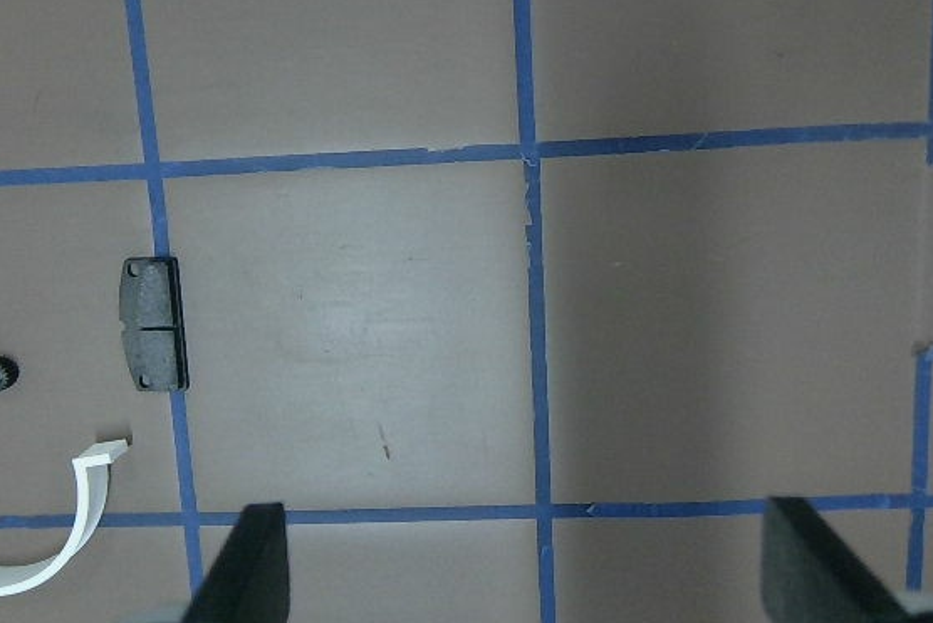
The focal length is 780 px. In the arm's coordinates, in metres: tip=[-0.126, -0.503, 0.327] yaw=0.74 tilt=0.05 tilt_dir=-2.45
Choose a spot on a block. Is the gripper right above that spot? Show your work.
Block: at (155, 321)
Going straight down, the gripper lands at: (509, 268)
Gap right in the picture ≈ -0.229 m
Gap up in the picture ≈ -0.032 m
Picture right, in the arm's axes = (cos(yaw), sin(yaw)) = (cos(0.74), sin(0.74)) = (0.738, 0.674)
Picture up, in the arm's axes = (-sin(yaw), cos(yaw)) = (-0.674, 0.738)
Move = gap right * picture right + gap up * picture up = -0.229 * (0.738, 0.674) + (-0.032) * (-0.674, 0.738) = (-0.147, -0.178) m
Target = tip + move = (-0.126, -0.503) + (-0.147, -0.178) = (-0.273, -0.681) m
Length of the move = sqrt((-0.147)^2 + (-0.178)^2) = 0.231 m
Lined up (within 0.02 m)? 0.231 >= 0.02, so no
